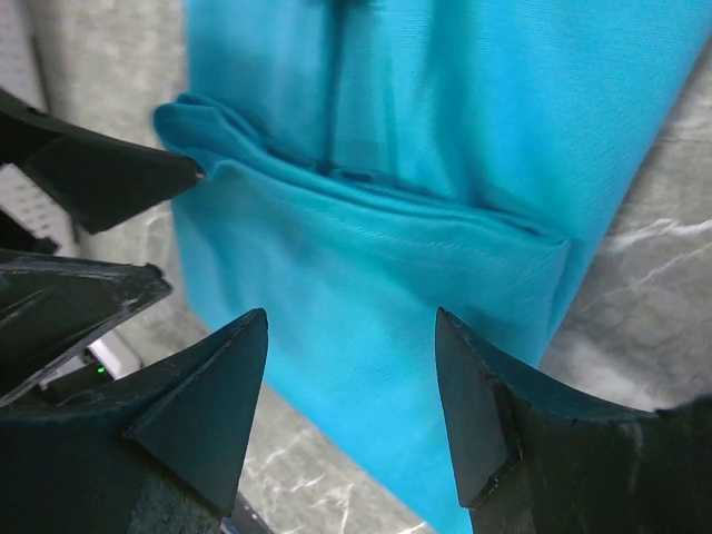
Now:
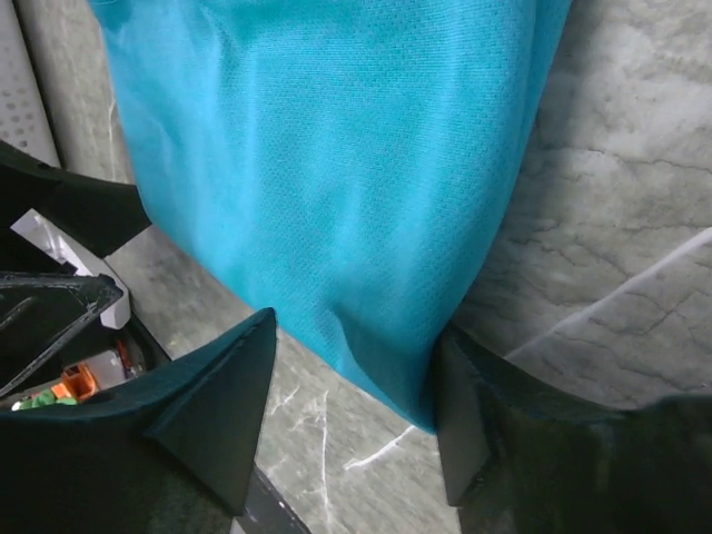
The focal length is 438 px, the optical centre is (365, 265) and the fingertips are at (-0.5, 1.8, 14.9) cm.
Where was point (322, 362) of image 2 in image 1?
[350, 461]
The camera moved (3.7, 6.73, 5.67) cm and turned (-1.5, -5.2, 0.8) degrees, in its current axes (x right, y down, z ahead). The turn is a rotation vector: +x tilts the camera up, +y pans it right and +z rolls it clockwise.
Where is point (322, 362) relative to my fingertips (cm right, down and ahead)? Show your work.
In image 1: (350, 461)
Lens distortion: small
Without the rotation = (350, 461) rotated by (1.5, 5.2, -0.8) degrees = (392, 448)
Shift in y = 448 − 362 = 86 px
Pixels from centre = 448 − 265 = 183 px
Depth = (focal length × move down − pixels from centre × move ahead) ÷ shift = (438 × 6.73 − 183 × 5.67) ÷ 86 = (2947.74 − 1037.61) ÷ 86 = 1910.13 ÷ 86 = 22.2 cm
Right of the camera = (x − centre x) × depth ÷ focal length = (322 − 365) × 22.2 ÷ 438 = -2.2 cm
Down from the camera = (y − centre y) × depth ÷ focal length = (362 − 265) × 22.2 ÷ 438 = 4.9 cm
From the fingertips = (right, down, depth) − fingertips = (-2.2, 4.9, 22.2) − (-0.5, 1.8, 14.9) = (-1.7, 3.1, 7.3) cm
Is that point where the fingertips would close? no
